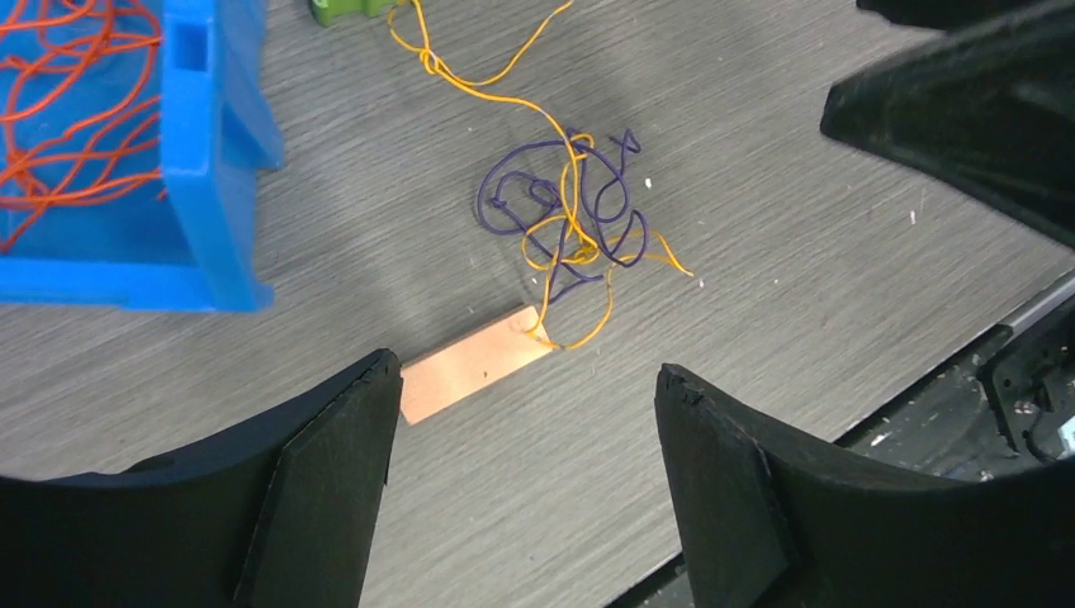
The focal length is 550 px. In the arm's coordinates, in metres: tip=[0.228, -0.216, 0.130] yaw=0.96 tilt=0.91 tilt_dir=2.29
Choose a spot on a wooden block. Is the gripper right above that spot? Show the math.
Wooden block: at (457, 370)
Spot straight below the gripper: (464, 346)
Gap right in the picture ≈ -0.003 m
Gap up in the picture ≈ -0.011 m
Picture right, in the arm's axes = (cos(yaw), sin(yaw)) = (cos(0.96), sin(0.96)) = (0.574, 0.819)
Picture up, in the arm's axes = (-sin(yaw), cos(yaw)) = (-0.819, 0.574)
Move = gap right × picture right + gap up × picture up = -0.003 × (0.574, 0.819) + (-0.011) × (-0.819, 0.574) = (0.007, -0.009) m
Goal = tip + move = (0.228, -0.216) + (0.007, -0.009) = (0.235, -0.225) m
Length of the move = √(0.007² + (-0.009)²) = 0.011 m
Lined up (within 0.02 m)? 0.011 < 0.02, so yes
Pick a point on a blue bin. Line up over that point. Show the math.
Blue bin: at (173, 271)
Spot straight below the gripper: (464, 346)
Gap right in the picture ≈ -0.103 m
Gap up in the picture ≈ 0.030 m
Picture right, in the arm's axes = (cos(yaw), sin(yaw)) = (cos(0.96), sin(0.96)) = (0.574, 0.819)
Picture up, in the arm's axes = (-sin(yaw), cos(yaw)) = (-0.819, 0.574)
Move = gap right × picture right + gap up × picture up = -0.103 × (0.574, 0.819) + 0.030 × (-0.819, 0.574) = (-0.084, -0.067) m
Goal = tip + move = (0.228, -0.216) + (-0.084, -0.067) = (0.144, -0.283) m
Length of the move = √((-0.084)² + (-0.067)²) = 0.107 m
Lined up before the move (within 0.02 m)? 0.107 ≥ 0.02, so no
